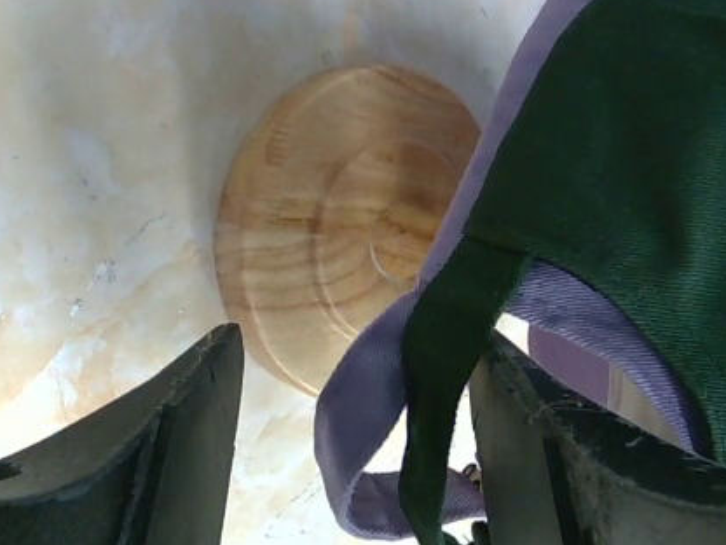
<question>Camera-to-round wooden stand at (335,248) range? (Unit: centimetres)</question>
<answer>27.9 cm</answer>
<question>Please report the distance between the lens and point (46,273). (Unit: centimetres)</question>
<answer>23.6 cm</answer>
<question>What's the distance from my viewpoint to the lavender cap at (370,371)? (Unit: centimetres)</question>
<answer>14.4 cm</answer>
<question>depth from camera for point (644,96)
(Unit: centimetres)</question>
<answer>14.7 cm</answer>
